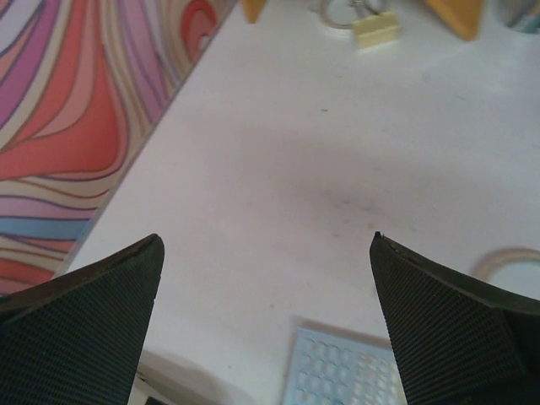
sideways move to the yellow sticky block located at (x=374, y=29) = right: 5 inches
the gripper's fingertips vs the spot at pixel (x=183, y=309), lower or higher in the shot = higher
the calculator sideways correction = right: 2 inches
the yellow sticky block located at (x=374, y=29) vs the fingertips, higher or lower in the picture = higher
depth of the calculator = 11 inches
